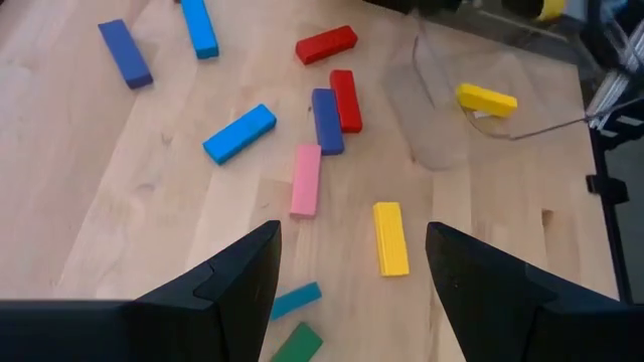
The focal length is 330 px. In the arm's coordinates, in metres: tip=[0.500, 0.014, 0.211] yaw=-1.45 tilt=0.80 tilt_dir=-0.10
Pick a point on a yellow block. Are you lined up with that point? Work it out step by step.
Yellow block: pixel (392, 246)
Where the gripper would land, going straight down: (288, 295)
Gap right in the picture ≈ 0.100 m
Gap up in the picture ≈ 0.047 m
Picture right, in the arm's axes = (cos(yaw), sin(yaw)) = (cos(-1.45), sin(-1.45)) = (0.121, -0.993)
Picture up, in the arm's axes = (-sin(yaw), cos(yaw)) = (0.993, 0.121)
Move = gap right × picture right + gap up × picture up = 0.100 × (0.121, -0.993) + 0.047 × (0.993, 0.121) = (0.059, -0.094) m
Goal = tip + move = (0.500, 0.014) + (0.059, -0.094) = (0.559, -0.080) m
Distance to move = √(0.059² + (-0.094)²) = 0.111 m
Lined up (within 0.02 m)? 0.111 ≥ 0.02, so no
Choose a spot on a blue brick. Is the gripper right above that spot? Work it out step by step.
Blue brick: pixel (325, 106)
Where the gripper would land, going straight down: (288, 295)
Gap right in the picture ≈ 0.031 m
Gap up in the picture ≈ 0.197 m
Picture right, in the arm's axes = (cos(yaw), sin(yaw)) = (cos(-1.45), sin(-1.45)) = (0.121, -0.993)
Picture up, in the arm's axes = (-sin(yaw), cos(yaw)) = (0.993, 0.121)
Move = gap right × picture right + gap up × picture up = 0.031 × (0.121, -0.993) + 0.197 × (0.993, 0.121) = (0.199, -0.007) m
Goal = tip + move = (0.500, 0.014) + (0.199, -0.007) = (0.699, 0.007) m
Distance to move = √(0.199² + (-0.007)²) = 0.199 m
Lined up (within 0.02 m)? 0.199 ≥ 0.02, so no
